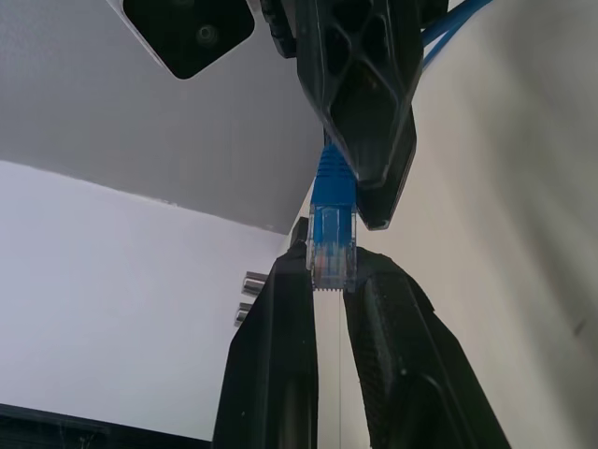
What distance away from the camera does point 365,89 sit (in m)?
0.07

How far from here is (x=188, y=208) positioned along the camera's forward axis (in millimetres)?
869

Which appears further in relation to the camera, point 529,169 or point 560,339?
point 529,169

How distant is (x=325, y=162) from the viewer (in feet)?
0.28

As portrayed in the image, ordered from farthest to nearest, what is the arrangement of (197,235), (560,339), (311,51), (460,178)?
(197,235)
(460,178)
(560,339)
(311,51)

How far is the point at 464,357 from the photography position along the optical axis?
62 mm

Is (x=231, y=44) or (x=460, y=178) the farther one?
(x=460, y=178)

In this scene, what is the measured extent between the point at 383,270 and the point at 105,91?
73.4 centimetres

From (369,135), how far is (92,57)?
0.70 meters

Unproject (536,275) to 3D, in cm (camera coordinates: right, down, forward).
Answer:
(10.0, 2.0, 15.3)

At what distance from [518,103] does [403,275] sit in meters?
0.17

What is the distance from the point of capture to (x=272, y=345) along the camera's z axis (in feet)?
0.20

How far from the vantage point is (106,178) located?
820 millimetres

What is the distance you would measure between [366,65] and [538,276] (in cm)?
13.0

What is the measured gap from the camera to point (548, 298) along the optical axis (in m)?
0.14

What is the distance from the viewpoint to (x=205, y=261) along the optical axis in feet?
2.69

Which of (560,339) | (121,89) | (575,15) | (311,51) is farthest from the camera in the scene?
(121,89)

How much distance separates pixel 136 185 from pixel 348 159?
84.7cm

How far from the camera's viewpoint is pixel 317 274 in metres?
0.08

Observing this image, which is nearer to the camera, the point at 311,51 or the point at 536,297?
the point at 311,51

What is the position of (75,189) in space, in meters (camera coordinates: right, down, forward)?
(-0.505, -0.084, 0.823)

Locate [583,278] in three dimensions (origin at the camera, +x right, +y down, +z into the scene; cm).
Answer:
(10.4, 1.9, 13.4)

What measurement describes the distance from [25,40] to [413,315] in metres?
0.78
